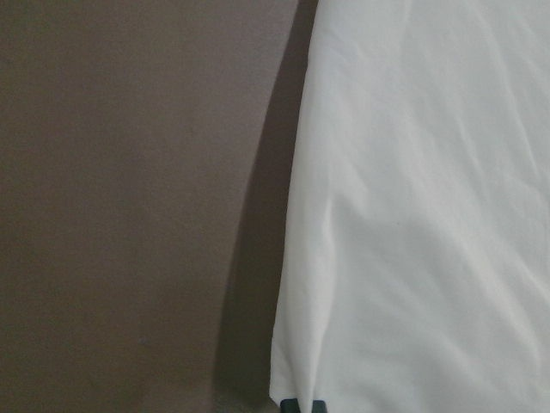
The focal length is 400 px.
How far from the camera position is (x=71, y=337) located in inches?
5.26

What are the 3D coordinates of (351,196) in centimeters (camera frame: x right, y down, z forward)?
(3.5, -0.6, 18.3)

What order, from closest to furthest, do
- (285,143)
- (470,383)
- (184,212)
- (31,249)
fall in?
(31,249), (184,212), (285,143), (470,383)

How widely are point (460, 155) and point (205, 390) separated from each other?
17.6cm

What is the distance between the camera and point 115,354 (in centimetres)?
13.9

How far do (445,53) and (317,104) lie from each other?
0.095 meters

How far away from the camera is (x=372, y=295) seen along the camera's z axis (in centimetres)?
18.0

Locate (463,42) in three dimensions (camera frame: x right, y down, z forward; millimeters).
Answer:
(110, -97, 233)

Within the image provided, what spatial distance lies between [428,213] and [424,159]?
2.8 centimetres

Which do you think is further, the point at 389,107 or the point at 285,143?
the point at 389,107

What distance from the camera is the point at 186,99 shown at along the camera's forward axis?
0.522ft

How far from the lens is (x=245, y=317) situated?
161 millimetres

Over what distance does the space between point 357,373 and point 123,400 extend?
0.093 meters

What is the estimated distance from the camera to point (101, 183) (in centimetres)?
14.2

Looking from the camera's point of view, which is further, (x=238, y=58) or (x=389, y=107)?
(x=389, y=107)

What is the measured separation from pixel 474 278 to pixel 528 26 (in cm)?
18.0

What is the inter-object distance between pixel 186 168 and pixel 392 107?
4.33 inches

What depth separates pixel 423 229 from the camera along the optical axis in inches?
7.85

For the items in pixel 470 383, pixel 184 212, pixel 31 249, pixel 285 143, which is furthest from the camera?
pixel 470 383

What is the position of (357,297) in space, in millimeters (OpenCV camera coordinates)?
(36, 39, 177)

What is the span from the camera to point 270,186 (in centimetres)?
17.2

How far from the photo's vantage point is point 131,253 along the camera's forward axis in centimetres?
14.5

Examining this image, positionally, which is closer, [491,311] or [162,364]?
[162,364]
